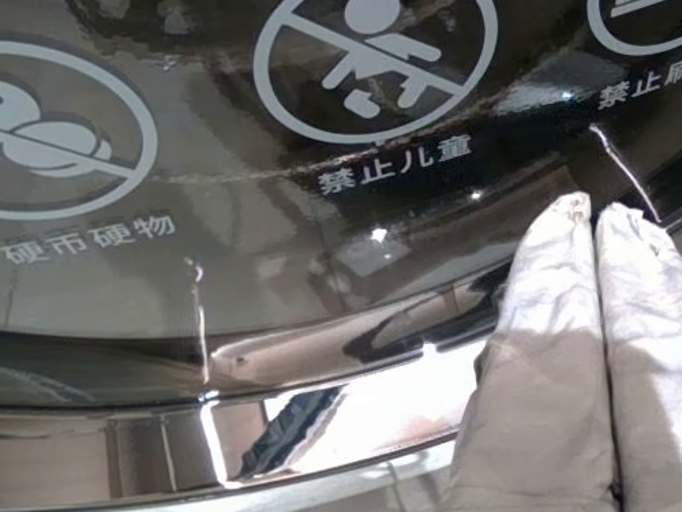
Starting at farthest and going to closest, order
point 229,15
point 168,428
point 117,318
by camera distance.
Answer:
point 168,428, point 117,318, point 229,15

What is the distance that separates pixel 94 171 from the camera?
20.9cm

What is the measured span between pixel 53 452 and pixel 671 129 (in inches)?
8.58

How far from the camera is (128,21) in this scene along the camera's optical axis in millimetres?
177

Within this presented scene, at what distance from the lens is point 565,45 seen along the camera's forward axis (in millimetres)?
208

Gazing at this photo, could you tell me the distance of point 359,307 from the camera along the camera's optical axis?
0.28 m

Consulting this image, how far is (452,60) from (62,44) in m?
0.08

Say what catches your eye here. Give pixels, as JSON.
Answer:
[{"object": "glass door", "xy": [318, 133]}]

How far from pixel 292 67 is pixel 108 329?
11.0 cm

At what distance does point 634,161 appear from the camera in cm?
26.2

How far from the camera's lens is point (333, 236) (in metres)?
0.25

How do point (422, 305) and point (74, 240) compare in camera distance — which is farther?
point (422, 305)

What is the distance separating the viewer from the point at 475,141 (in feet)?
0.75

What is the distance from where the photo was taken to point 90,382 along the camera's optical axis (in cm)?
29.1

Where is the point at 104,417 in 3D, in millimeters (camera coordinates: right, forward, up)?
(-75, 305, -52)

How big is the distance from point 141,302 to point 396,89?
0.10 metres

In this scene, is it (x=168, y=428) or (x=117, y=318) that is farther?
(x=168, y=428)

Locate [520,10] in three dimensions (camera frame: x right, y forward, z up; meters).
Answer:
(0.039, 0.195, 0.054)
